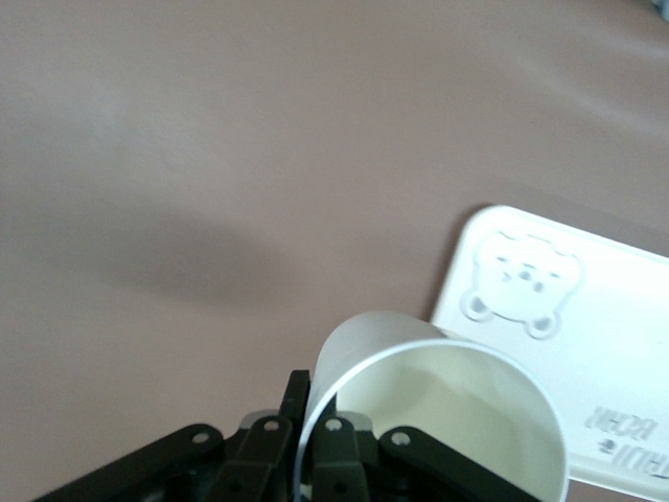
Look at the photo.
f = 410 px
cream bear-face tray (x, y) = (585, 336)
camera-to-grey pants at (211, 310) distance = Not in view
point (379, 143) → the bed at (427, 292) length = No bed visible
lens-to-cup at (448, 409) distance = 18.2 centimeters
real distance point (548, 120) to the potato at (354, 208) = No potato visible
